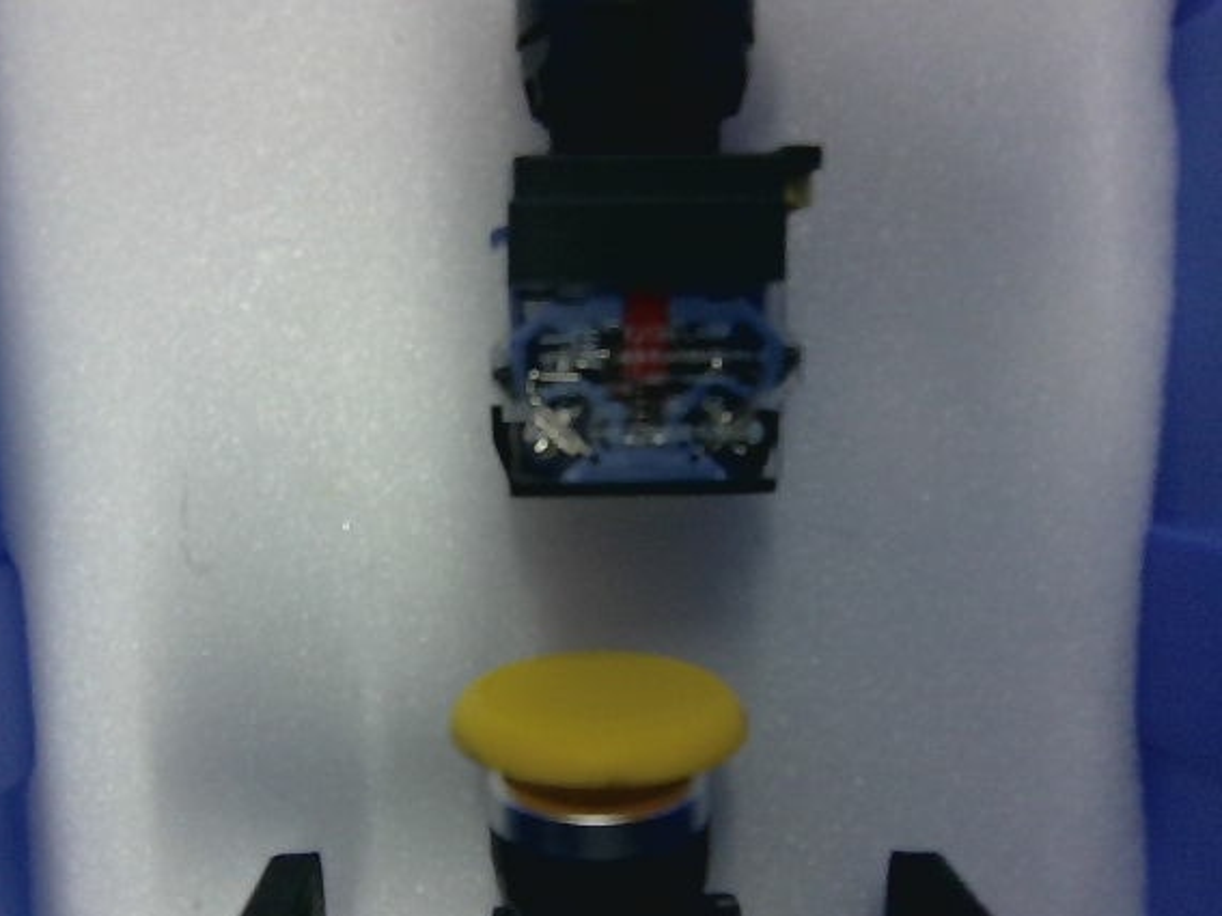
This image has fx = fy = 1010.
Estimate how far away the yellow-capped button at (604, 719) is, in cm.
14.6
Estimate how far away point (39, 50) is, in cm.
16.3
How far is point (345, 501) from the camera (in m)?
0.172
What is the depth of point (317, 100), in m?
0.164
